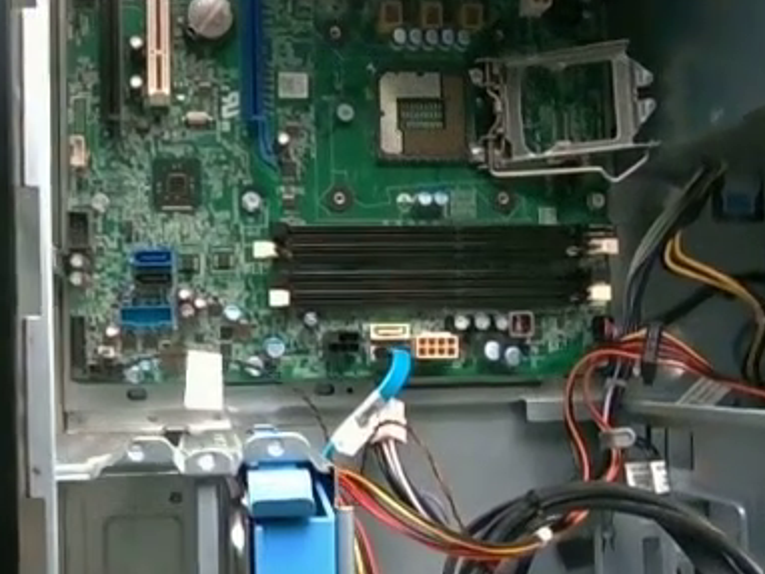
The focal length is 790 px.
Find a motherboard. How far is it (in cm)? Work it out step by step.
Position in the image: (357, 103)
Opposite edges: (69, 121), (641, 121)
Apparent span = 641 - 69 = 572 px
Real span ~ 24.5 cm
Depth = focal length * real span / apparent span = 790 * 24.5 / 572 = 33.8 cm
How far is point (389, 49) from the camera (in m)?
0.353
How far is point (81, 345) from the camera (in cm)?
33.8
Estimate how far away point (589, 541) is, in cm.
36.5
